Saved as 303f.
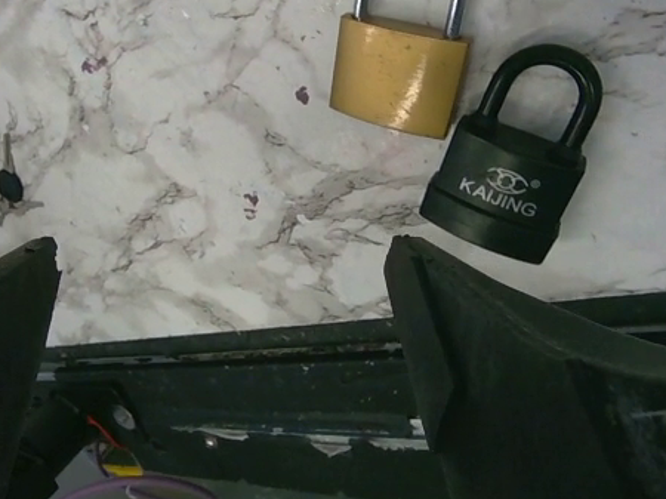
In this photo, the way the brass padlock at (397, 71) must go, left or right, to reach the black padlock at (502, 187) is right.
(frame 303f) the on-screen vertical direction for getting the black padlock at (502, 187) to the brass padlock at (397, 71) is up
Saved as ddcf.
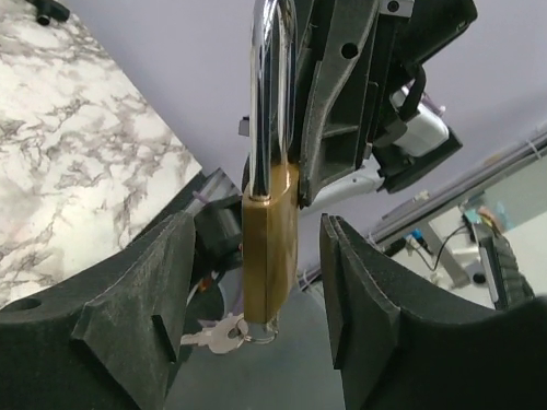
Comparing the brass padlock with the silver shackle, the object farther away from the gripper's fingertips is the silver shackle.
